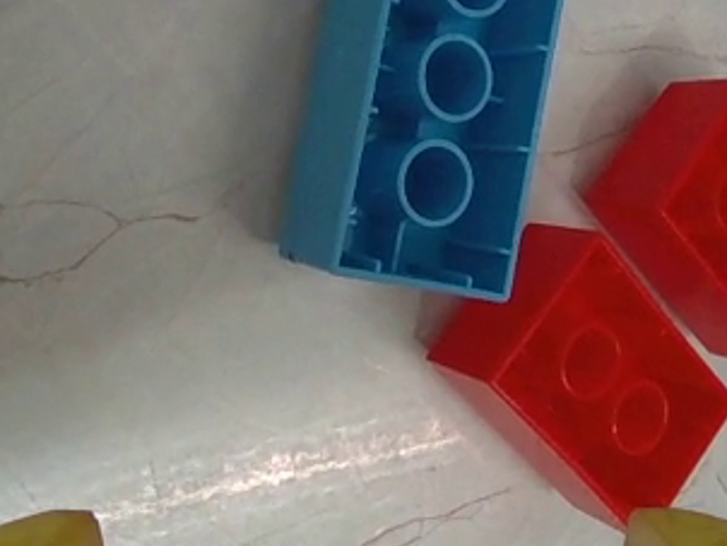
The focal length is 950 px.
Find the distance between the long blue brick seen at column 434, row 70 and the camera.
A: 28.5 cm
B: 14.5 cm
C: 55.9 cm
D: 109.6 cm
B
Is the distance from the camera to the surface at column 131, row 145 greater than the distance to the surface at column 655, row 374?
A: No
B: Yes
A
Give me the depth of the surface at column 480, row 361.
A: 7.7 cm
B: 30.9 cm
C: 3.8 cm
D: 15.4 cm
D
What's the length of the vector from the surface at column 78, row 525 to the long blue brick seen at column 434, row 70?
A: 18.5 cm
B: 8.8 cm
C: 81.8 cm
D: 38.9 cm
B
